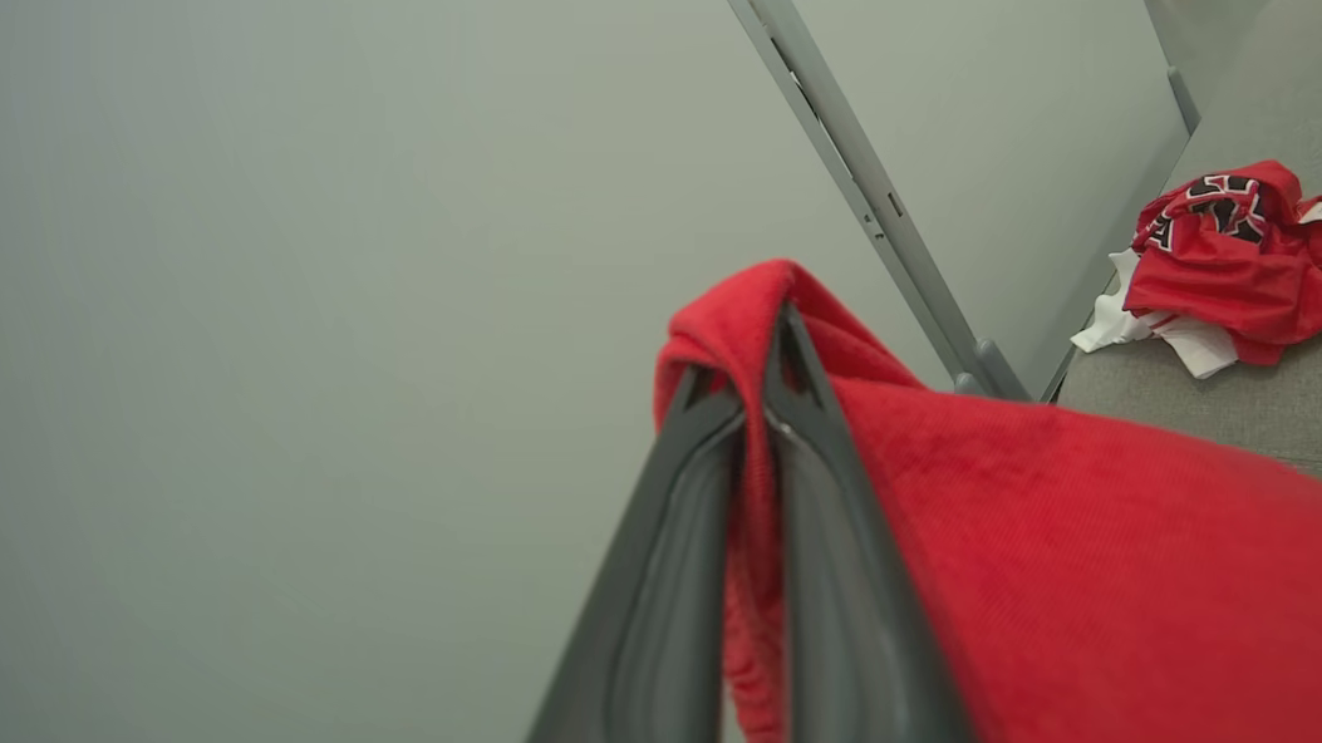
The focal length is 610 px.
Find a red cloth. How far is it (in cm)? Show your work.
Location: (1262, 274)
Edge pixels: (1194, 180), (1285, 345)
Size in pixels = sqrt((1285 - 1194)^2 + (345 - 180)^2) = 188 px
True size: about 13.5 cm
Distance from the camera = focal length * true size / size in pixels = 610 * 13.5 / 188 = 43.8 cm
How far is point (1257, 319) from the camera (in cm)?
41.3
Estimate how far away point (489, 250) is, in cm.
50.9
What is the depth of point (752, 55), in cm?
69.3
